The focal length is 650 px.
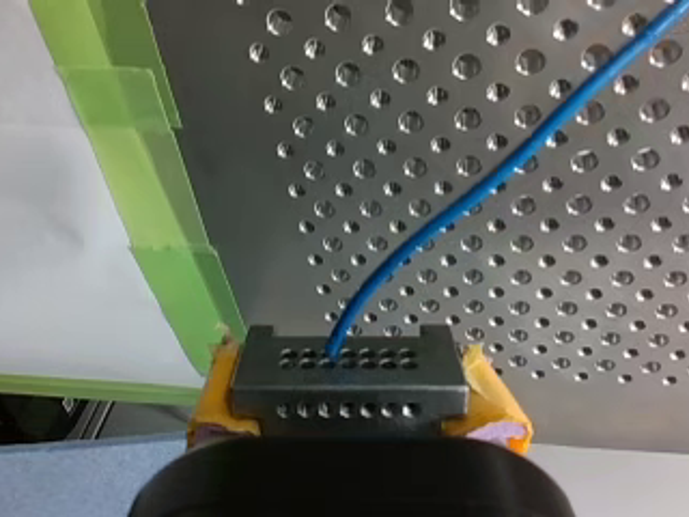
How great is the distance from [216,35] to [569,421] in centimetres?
27.0

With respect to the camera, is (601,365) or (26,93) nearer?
(26,93)

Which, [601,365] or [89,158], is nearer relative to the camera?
[89,158]

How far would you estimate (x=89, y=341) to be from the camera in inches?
15.16

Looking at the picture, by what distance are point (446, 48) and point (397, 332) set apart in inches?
6.13

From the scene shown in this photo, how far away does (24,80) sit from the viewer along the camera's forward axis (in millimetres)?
256

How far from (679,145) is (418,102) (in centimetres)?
9.1

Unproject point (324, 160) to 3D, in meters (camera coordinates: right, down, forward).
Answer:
(-0.008, -0.039, 0.257)

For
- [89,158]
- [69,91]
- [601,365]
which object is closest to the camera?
[69,91]

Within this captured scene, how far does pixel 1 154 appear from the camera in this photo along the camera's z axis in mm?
288

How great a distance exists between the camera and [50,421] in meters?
0.875

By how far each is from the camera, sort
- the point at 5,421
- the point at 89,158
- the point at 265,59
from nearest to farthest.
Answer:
the point at 265,59 → the point at 89,158 → the point at 5,421

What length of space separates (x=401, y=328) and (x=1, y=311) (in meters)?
0.238

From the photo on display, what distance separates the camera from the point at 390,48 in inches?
8.61

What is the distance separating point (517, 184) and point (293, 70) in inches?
3.71

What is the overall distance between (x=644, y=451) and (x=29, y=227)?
1.152 feet

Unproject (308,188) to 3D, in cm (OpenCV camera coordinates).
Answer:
(-1.5, -2.9, 26.8)

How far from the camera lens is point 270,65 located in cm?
23.1

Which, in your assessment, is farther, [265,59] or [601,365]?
[601,365]

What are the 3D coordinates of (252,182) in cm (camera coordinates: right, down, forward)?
(-3.8, -3.2, 27.1)

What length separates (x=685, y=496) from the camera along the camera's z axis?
394 millimetres

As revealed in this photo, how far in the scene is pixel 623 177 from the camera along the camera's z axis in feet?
0.786

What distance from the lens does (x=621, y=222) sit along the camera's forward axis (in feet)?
0.835
